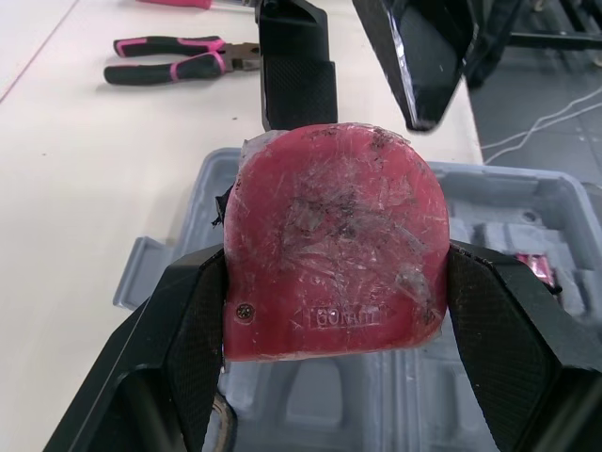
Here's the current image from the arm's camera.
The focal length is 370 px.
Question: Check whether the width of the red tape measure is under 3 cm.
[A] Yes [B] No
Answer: B

